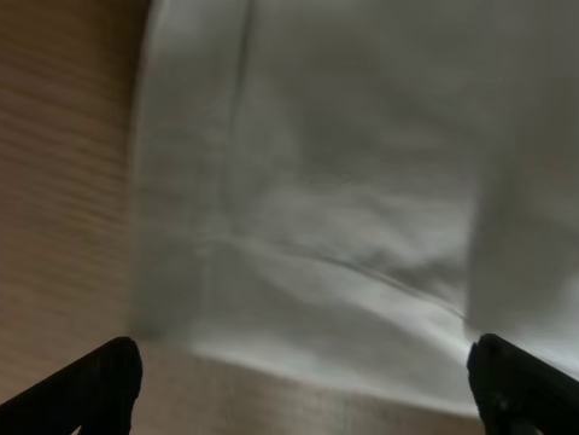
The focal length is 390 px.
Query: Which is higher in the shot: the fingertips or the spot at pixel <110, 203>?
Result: the spot at pixel <110, 203>
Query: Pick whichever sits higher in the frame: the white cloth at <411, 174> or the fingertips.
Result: the white cloth at <411, 174>
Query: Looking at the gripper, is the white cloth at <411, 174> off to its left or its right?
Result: right
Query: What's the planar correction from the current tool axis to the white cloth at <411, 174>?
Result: right: 0.028 m / up: 0.038 m
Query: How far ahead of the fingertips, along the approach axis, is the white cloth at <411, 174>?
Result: 0.023 m
